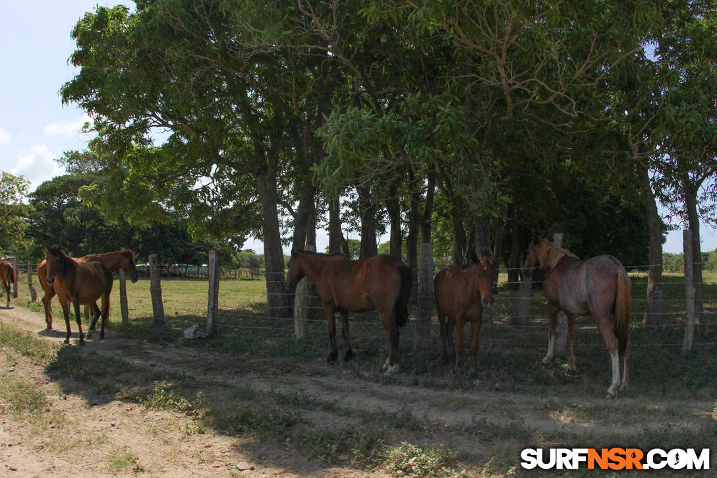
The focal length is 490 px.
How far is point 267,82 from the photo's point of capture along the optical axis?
497 inches

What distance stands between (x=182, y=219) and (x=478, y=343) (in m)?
12.3

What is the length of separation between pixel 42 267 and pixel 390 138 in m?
10.3

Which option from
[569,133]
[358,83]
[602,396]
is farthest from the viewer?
[358,83]

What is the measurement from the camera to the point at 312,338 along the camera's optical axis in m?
10.5

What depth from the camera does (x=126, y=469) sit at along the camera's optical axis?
14.4 ft

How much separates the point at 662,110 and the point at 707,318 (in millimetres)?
6173

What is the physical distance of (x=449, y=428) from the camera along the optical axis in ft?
17.4

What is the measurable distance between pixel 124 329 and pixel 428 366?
786 centimetres

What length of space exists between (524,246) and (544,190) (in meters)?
13.8

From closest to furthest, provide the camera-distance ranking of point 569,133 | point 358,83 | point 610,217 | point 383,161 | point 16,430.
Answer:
point 16,430 < point 383,161 < point 569,133 < point 358,83 < point 610,217

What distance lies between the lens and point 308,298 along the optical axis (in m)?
10.8

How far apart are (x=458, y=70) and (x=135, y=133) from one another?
9.23 m

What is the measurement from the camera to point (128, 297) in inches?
883

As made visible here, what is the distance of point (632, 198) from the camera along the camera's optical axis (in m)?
12.7

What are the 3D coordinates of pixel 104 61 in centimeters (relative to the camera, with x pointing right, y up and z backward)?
(-651, 454, -1266)

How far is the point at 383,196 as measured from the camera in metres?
11.0

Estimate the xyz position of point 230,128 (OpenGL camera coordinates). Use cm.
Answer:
(-383, 330, -1484)

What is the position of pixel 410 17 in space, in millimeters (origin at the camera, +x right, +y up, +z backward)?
(756, 3195, -7133)

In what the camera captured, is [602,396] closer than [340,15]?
Yes

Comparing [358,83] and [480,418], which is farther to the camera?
[358,83]

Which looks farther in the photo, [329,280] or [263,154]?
[263,154]

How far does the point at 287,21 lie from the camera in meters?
9.73
